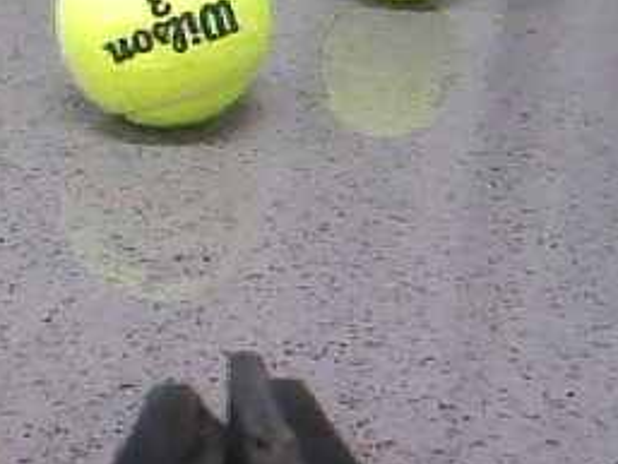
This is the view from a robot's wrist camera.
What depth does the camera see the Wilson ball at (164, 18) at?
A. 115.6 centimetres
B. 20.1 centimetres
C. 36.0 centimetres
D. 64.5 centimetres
C
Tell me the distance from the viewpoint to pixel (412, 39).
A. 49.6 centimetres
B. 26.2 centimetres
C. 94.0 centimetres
A
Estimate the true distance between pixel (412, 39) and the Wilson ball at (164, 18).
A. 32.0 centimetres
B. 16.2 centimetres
B
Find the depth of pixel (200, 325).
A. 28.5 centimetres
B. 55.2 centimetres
A
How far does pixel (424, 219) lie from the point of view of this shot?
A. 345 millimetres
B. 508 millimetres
A
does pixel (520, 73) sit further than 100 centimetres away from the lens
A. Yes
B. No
B
